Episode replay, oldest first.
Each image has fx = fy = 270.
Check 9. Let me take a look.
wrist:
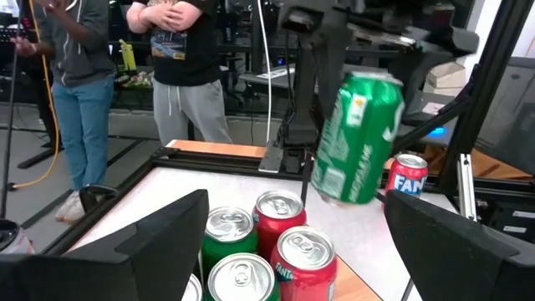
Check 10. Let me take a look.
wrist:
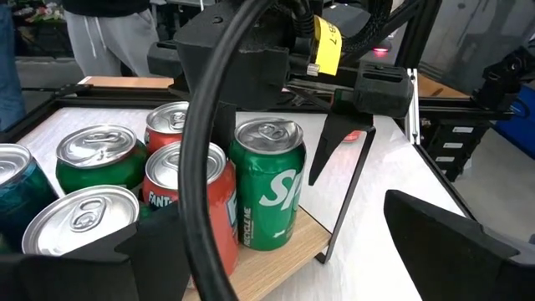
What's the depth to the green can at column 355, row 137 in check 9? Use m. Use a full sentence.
The picture puts the green can at column 355, row 137 in check 9 at a depth of 0.235 meters.

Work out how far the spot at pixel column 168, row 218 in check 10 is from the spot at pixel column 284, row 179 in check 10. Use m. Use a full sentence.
In the real scene, the spot at pixel column 168, row 218 in check 10 and the spot at pixel column 284, row 179 in check 10 are separated by 0.136 meters, point to point.

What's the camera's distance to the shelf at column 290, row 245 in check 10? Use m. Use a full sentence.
The range from the camera to the shelf at column 290, row 245 in check 10 is 0.275 meters.

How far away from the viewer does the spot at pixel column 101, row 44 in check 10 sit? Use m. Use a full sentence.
The scene depth at the spot at pixel column 101, row 44 in check 10 is 1.251 meters.

